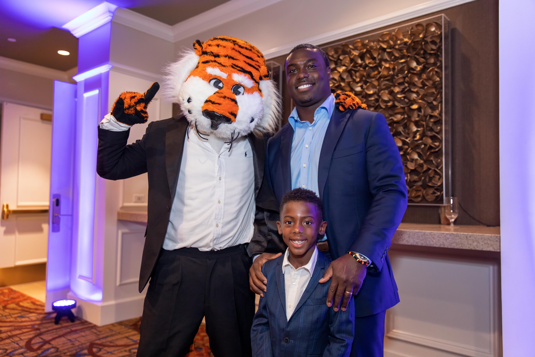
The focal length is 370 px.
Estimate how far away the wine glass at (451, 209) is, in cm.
227.0
